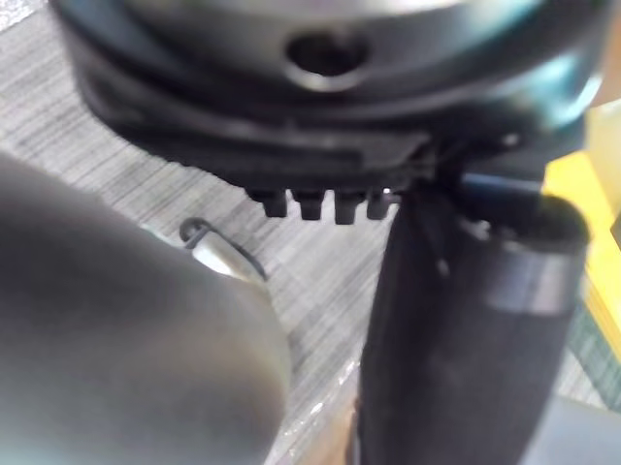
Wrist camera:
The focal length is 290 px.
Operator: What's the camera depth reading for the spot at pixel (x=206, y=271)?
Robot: roughly 84mm
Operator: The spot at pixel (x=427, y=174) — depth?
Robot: roughly 56mm
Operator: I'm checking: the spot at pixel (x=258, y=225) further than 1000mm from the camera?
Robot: no
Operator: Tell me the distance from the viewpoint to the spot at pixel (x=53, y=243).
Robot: roughly 63mm
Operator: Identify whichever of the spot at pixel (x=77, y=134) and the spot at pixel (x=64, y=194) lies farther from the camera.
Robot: the spot at pixel (x=77, y=134)
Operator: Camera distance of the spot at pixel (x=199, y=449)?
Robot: roughly 63mm
